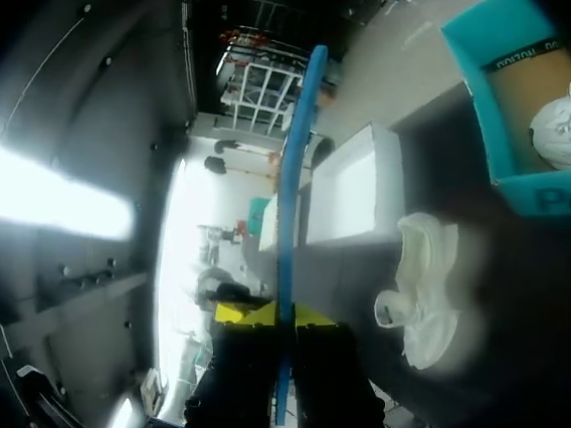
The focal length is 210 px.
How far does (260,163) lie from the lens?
481.2cm

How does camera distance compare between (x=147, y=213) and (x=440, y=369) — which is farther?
(x=147, y=213)

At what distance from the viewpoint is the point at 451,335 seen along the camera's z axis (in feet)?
0.783

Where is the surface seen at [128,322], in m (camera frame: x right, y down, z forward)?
(-3.714, 2.468, 3.473)

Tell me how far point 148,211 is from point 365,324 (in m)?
4.844

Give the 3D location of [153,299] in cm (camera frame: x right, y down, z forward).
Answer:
(-317.0, 200.5, 405.2)

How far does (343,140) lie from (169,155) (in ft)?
12.894

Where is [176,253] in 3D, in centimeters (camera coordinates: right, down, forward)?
(-235.1, 83.1, 409.0)

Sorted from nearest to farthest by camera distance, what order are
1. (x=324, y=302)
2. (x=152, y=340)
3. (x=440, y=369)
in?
1. (x=440, y=369)
2. (x=324, y=302)
3. (x=152, y=340)

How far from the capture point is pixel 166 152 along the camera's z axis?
4.286 m

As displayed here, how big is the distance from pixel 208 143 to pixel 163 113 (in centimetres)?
135.2

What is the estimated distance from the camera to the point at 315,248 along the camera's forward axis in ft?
2.997

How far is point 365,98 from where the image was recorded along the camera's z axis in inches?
78.55

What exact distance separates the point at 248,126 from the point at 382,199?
499.1cm

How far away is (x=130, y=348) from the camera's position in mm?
3338

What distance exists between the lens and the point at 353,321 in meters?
0.547

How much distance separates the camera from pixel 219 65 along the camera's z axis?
3.940 meters

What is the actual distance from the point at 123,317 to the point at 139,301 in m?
0.693

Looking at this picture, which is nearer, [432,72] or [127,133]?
[432,72]

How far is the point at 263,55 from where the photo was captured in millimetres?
2446

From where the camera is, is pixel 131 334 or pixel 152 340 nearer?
pixel 131 334

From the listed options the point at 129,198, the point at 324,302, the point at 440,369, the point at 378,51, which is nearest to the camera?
the point at 440,369

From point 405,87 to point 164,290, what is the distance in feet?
17.260
